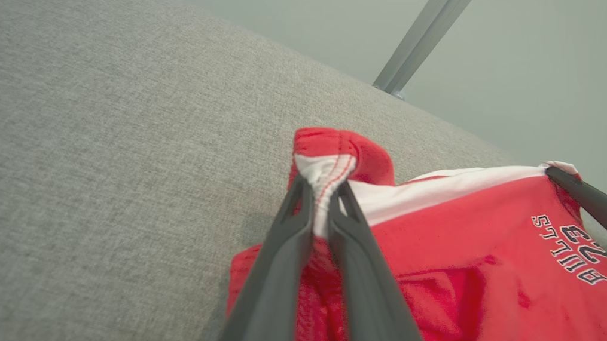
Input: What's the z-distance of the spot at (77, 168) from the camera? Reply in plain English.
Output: Approximately 0.111 metres.
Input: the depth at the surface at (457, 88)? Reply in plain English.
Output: Estimated at 0.590 metres.
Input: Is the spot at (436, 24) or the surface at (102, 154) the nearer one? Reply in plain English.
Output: The surface at (102, 154) is nearer the lens.
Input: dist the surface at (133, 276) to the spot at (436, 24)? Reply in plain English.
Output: ~0.584 metres
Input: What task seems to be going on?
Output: Two grippers are holding up a piece of clothing, perhaps to spread or fold it.
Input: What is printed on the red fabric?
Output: "BULLS 23" in dark lettering
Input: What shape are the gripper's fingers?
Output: Long and narrow
